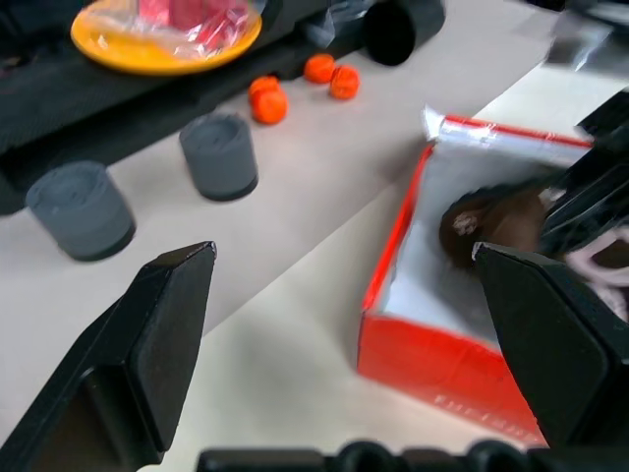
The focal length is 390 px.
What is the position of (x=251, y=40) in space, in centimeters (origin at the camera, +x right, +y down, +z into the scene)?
(-6.7, -20.8, 40.9)

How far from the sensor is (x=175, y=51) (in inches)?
15.27

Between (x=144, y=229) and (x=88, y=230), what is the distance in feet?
0.174

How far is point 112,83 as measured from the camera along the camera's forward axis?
375 millimetres

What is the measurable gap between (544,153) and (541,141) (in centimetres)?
1.1

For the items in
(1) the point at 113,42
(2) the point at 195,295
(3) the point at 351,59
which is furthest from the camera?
(3) the point at 351,59

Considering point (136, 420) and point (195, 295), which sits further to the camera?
point (195, 295)

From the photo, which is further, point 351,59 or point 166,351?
point 351,59

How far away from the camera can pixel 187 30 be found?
392 mm

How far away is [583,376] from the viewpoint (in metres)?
0.064

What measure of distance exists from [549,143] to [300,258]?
0.199 meters

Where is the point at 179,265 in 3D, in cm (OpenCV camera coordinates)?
(-2.7, 0.6, 7.9)

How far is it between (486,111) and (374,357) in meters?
0.344

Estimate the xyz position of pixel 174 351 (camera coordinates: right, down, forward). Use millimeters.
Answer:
(-27, 22, 73)

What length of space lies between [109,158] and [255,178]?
0.529 feet

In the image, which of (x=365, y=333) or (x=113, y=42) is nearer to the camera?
(x=365, y=333)

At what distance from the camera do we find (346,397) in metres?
0.243

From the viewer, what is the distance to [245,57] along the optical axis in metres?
0.469

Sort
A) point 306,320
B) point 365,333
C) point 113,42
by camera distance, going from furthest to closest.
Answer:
point 113,42
point 306,320
point 365,333

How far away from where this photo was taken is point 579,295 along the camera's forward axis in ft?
0.231

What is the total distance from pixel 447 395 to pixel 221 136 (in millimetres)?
278

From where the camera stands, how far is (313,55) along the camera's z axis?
0.494 metres

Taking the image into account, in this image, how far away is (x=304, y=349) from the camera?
0.865 feet
